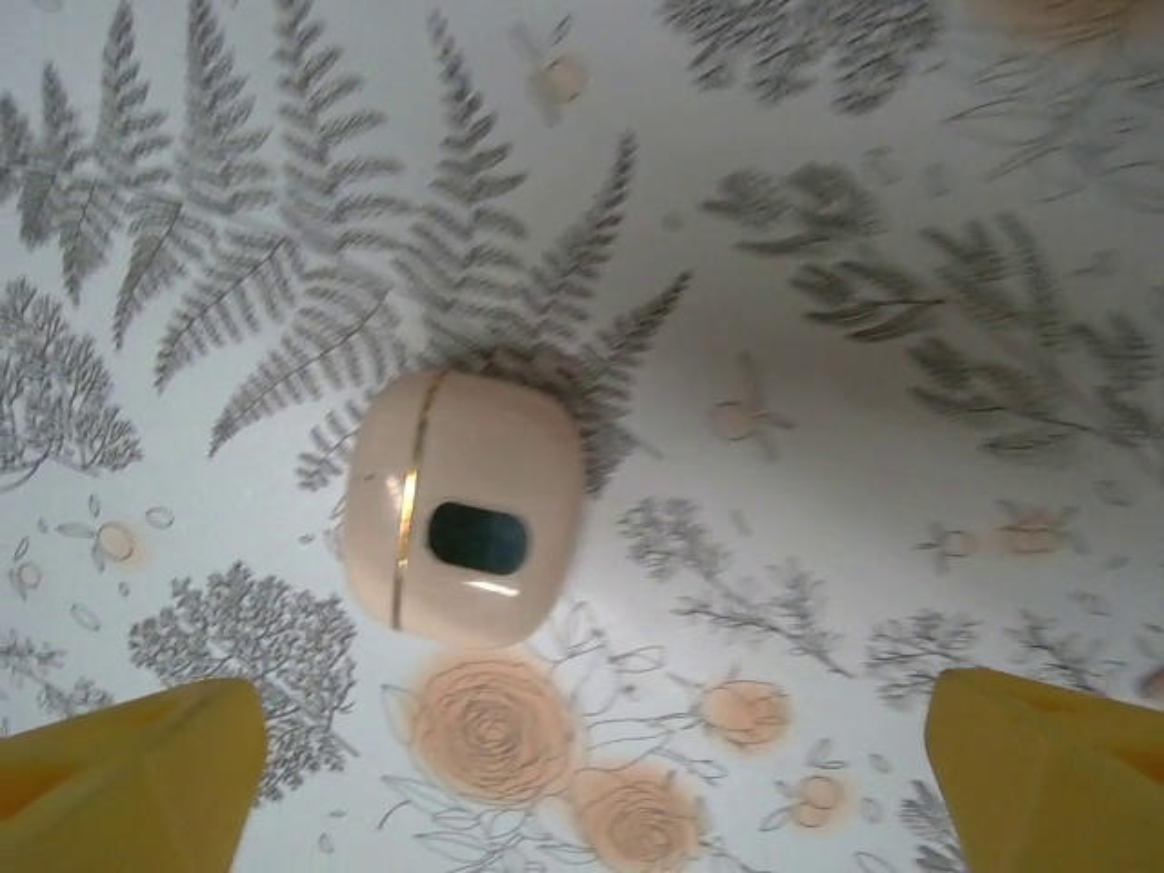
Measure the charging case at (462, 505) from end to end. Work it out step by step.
Real size ≈ 5.1 cm
Opposite edges: (435, 639), (488, 378)
Size in pixels = √((488 - 435)² + (639 - 378)²) = 266 px
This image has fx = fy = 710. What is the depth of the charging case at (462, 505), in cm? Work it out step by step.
Distance from the camera = focal length · real size / size in pixels = 710 · 5.1 / 266 = 13.6 cm
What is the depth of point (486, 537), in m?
0.13
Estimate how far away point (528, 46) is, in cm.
13.3
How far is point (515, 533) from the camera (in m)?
0.13
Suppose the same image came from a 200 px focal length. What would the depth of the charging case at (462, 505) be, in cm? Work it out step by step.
Distance from the camera = focal length · real size / size in pixels = 200 · 5.1 / 266 = 3.8 cm
